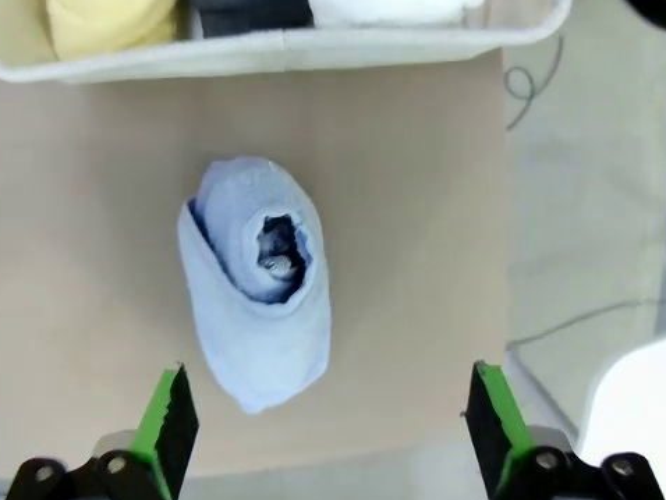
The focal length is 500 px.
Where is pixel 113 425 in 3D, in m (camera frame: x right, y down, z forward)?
(-0.195, 0.158, 0.406)

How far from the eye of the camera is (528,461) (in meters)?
0.09

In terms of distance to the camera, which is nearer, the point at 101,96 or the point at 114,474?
the point at 114,474

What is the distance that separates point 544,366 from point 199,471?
1.46m

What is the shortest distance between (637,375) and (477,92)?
0.37 metres

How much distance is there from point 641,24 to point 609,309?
3.135 feet

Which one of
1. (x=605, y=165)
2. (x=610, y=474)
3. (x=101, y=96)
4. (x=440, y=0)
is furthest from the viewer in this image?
(x=605, y=165)

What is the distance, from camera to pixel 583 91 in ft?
4.29

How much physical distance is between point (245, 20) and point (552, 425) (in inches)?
30.56

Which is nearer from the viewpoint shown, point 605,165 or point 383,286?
point 383,286

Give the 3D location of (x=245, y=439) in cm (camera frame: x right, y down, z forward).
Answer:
(-7.7, 16.8, 42.5)

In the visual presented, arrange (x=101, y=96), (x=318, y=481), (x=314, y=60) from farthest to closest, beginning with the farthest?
1. (x=318, y=481)
2. (x=101, y=96)
3. (x=314, y=60)

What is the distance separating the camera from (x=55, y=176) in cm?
32.8

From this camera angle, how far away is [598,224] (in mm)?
1454

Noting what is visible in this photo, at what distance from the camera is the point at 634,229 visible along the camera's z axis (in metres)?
1.48

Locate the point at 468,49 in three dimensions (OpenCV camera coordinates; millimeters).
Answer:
(68, -99, 232)

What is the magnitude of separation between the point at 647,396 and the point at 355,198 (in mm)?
432

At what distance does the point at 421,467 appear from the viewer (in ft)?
5.57

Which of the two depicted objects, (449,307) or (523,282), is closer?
(449,307)

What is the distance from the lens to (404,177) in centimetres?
36.3

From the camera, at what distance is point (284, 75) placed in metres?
0.33

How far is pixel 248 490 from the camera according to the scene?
163.4 centimetres

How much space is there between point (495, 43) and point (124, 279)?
0.30 meters
